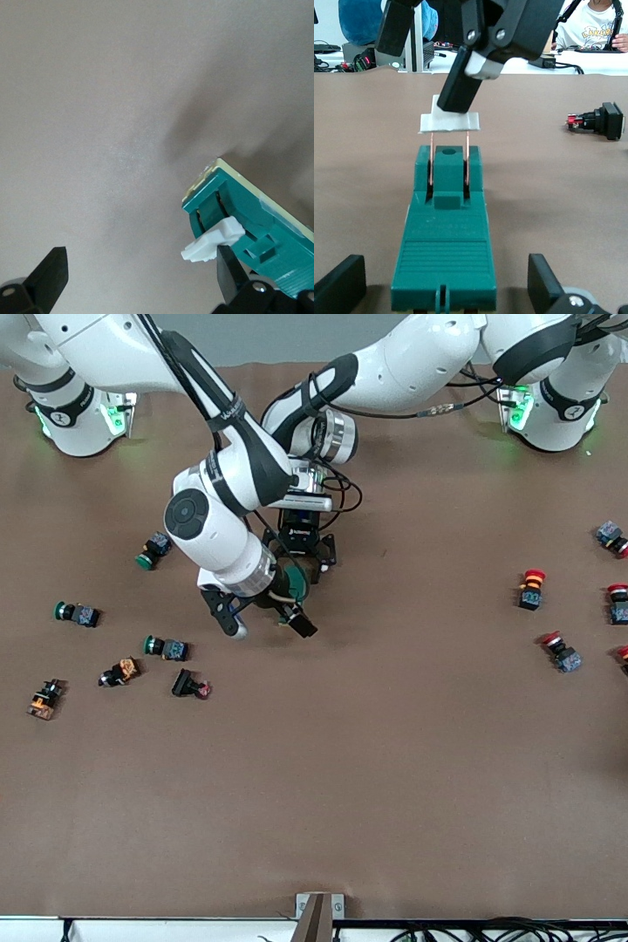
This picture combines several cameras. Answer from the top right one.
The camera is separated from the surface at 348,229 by eighteen centimetres.
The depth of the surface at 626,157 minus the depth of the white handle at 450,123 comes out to eleven centimetres.
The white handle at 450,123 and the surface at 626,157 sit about twenty-one centimetres from each other.
